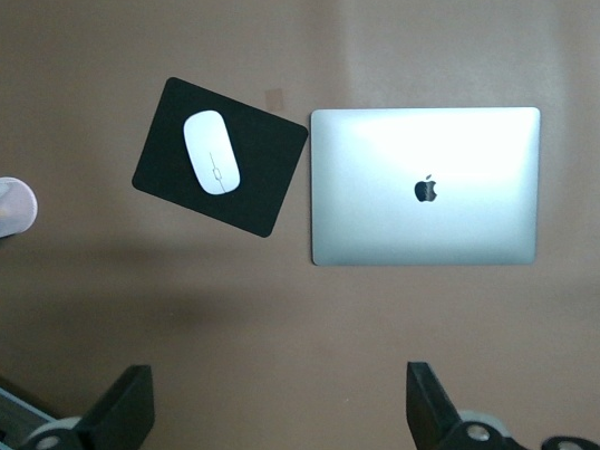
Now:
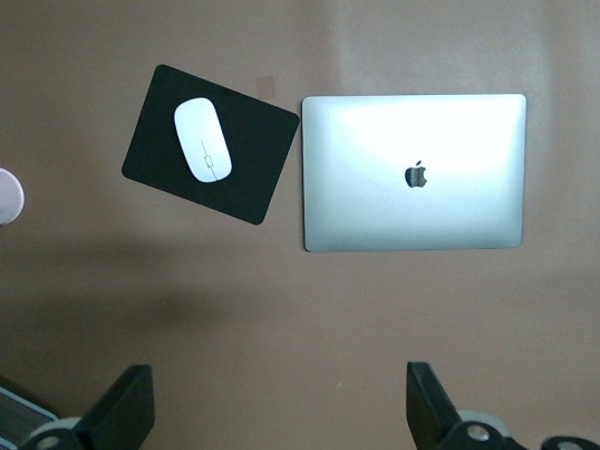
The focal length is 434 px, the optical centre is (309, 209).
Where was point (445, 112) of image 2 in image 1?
[456, 125]
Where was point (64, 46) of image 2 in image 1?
[77, 59]
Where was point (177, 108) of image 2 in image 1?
[187, 121]
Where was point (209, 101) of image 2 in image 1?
[218, 113]
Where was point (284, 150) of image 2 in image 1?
[293, 163]
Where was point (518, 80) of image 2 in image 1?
[531, 93]
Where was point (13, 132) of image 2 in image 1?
[28, 143]
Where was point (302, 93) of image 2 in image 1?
[311, 106]
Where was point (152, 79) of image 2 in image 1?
[163, 92]
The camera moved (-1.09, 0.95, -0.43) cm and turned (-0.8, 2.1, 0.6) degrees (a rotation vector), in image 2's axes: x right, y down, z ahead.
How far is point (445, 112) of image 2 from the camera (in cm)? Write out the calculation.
Same point in image 1: (456, 125)
Lens distortion: small
With the camera's turn undone = (456, 125) rotated by (0.8, -2.1, -0.6) degrees = (438, 118)
Disparity in x = 438 - 445 = -7 px, too small to triangulate
Estimated depth ≈ 58.2 cm
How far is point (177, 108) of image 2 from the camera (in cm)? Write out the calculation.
Same point in image 1: (187, 121)
Lens distortion: small
With the camera's turn undone = (187, 121) rotated by (0.8, -2.1, -0.6) degrees = (168, 115)
Disparity in x = 168 - 177 = -9 px, too small to triangulate
Estimated depth ≈ 56.8 cm
